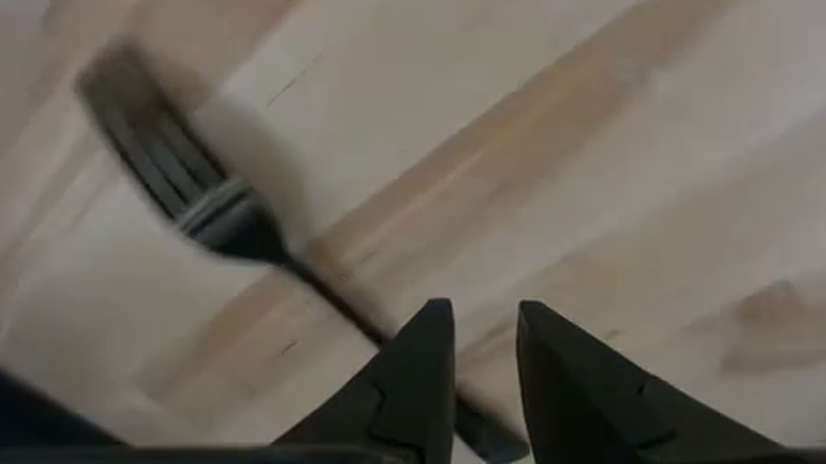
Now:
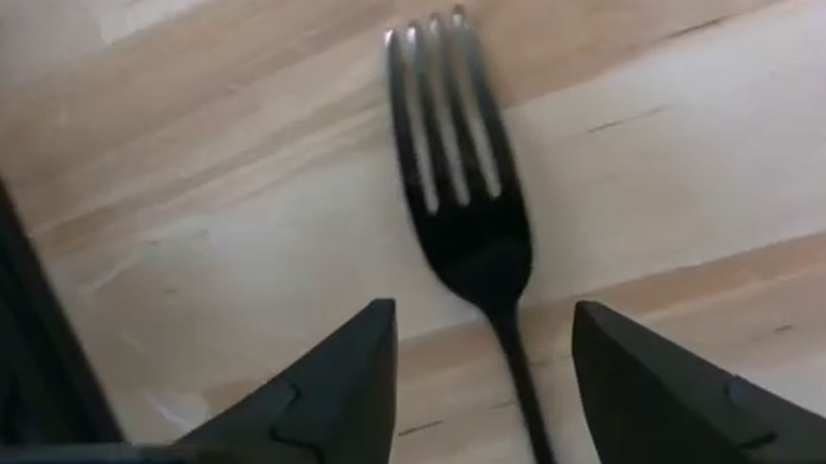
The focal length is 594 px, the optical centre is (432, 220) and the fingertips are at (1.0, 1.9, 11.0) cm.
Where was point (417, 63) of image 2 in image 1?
[109, 96]
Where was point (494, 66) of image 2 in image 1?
[171, 72]
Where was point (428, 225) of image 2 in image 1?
[184, 218]
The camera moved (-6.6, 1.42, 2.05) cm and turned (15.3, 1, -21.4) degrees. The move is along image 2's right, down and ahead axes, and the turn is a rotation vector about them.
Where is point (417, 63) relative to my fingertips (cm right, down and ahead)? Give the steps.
Match in image 1: (109, 96)
Lens distortion: small
Without the rotation = (109, 96) rotated by (-15.3, -1, 21.4) degrees = (147, 146)
Disparity in x = 147 - 417 = -270 px
Pixels from centre = 147 - 432 = -285 px
Depth = (focal length * move right - pixels from centre * move ahead) / disparity = (594 * (-6.6) - (-285) * 2.05) / (-270) = (-3920.4 - (-584.25)) / (-270) = -3336.15 / (-270) = 12.4 cm
Right of the camera = (x - centre x) * depth / focal length = (417 - 432) * 12.4 / 594 = -0.3 cm
Down from the camera = (y - centre y) * depth / focal length = (63 - 220) * 12.4 / 594 = -3.3 cm
Offset = (right, down, depth) - fingertips = (-0.3, -3.3, 12.4) - (1.0, 1.9, 11.0) = (-1.3, -5.2, 1.4) cm
Between the fingers? no
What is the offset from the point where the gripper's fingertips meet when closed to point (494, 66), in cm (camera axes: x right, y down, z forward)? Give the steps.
Match in image 1: (171, 72)
Lens distortion: small
Without the rotation = (171, 72) rotated by (-15.3, -1, 21.4) degrees = (212, 147)
Disparity in x = 212 - 494 = -282 px
Pixels from centre = 212 - 432 = -220 px
Depth = (focal length * move right - pixels from centre * move ahead) / disparity = (594 * (-6.6) - (-220) * 2.05) / (-282) = (-3920.4 - (-451)) / (-282) = -3469.4 / (-282) = 12.3 cm
Right of the camera = (x - centre x) * depth / focal length = (494 - 432) * 12.3 / 594 = 1.3 cm
Down from the camera = (y - centre y) * depth / focal length = (66 - 220) * 12.3 / 594 = -3.2 cm
Offset = (right, down, depth) - fingertips = (1.3, -3.2, 12.3) - (1.0, 1.9, 11.0) = (0.3, -5.1, 1.3) cm
Between the fingers? no
